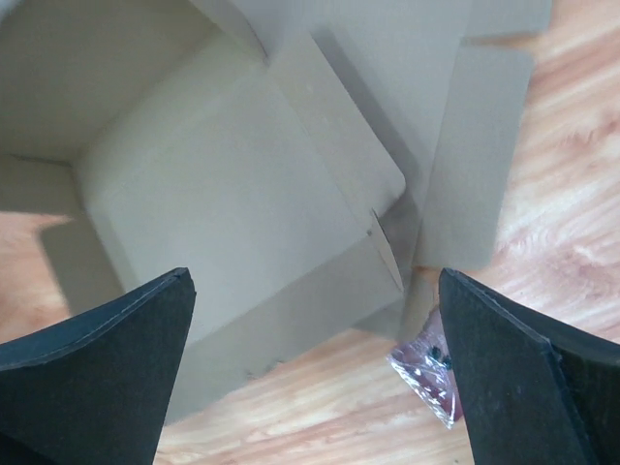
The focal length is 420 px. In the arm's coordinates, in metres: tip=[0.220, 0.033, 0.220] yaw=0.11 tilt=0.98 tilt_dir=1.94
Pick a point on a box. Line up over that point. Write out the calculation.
Box: pixel (195, 123)
Where the gripper would land: (398, 265)
Error right in the image ≈ -0.196 m
Error up in the image ≈ 0.138 m
Image right, in the arm's axes = (cos(yaw), sin(yaw)) = (cos(0.11), sin(0.11)) = (0.994, 0.110)
Image up, in the arm's axes = (-sin(yaw), cos(yaw)) = (-0.110, 0.994)
Move = error right · image right + error up · image up = -0.196 · (0.994, 0.110) + 0.138 · (-0.110, 0.994) = (-0.210, 0.116) m
New position = tip + move = (0.220, 0.033) + (-0.210, 0.116) = (0.010, 0.149) m
Distance to move = √((-0.210)² + 0.116²) = 0.240 m
Lined up before moving (within 0.02 m)? 0.240 ≥ 0.02, so no
